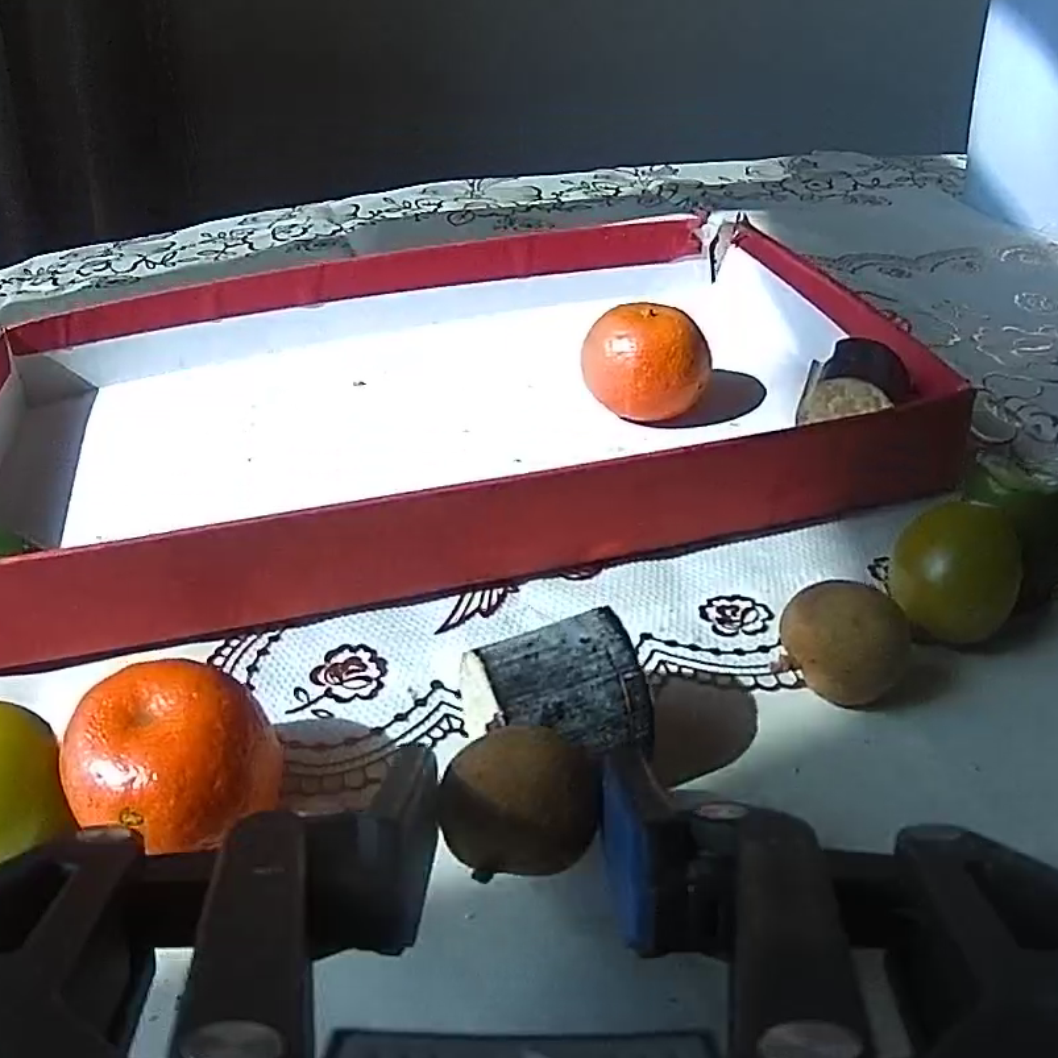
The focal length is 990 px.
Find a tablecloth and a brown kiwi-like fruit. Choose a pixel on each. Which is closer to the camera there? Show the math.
Tablecloth: at (1009, 787), depth ≈ 18.9 cm
Brown kiwi-like fruit: at (517, 797), depth ≈ 14.4 cm
Comparison: 14.4 < 18.9
Answer: brown kiwi-like fruit
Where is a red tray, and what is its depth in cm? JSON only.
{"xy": [417, 536], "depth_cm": 24.0}
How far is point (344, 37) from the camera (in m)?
1.163
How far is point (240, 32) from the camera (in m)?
1.149
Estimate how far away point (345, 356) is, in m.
0.381
